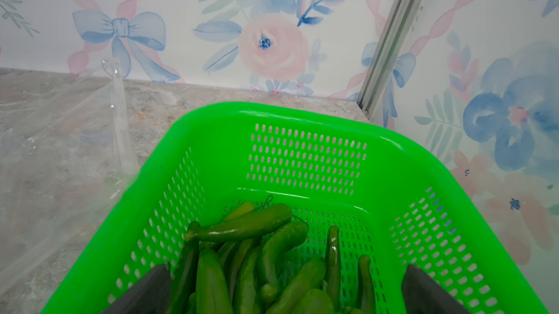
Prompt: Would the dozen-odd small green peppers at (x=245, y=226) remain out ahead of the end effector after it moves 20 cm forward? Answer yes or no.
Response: No

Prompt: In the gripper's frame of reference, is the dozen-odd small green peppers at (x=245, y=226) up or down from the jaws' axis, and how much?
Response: 6.9 cm down

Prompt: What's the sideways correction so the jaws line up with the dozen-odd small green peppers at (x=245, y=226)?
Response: 4.3 cm left

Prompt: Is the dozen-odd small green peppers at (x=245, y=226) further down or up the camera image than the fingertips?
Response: Up

